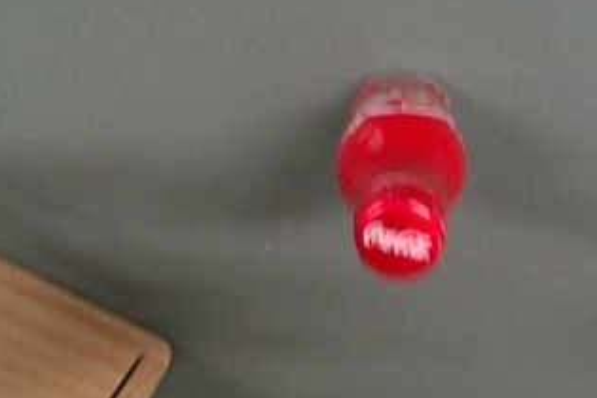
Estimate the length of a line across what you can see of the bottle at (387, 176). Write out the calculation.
Physical size: about 4.9 cm
Endpoints: (338, 176), (465, 176)
Apparent size = 465 - 338 = 127 px
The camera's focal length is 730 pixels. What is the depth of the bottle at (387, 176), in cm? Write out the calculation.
Depth = focal length * physical size / apparent size = 730 * 4.9 / 127 = 28.2 cm
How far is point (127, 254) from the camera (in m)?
0.416
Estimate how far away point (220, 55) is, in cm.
38.3
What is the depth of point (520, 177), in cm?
40.4
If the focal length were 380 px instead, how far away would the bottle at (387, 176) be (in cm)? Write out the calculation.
Depth = focal length * physical size / apparent size = 380 * 4.9 / 127 = 14.7 cm
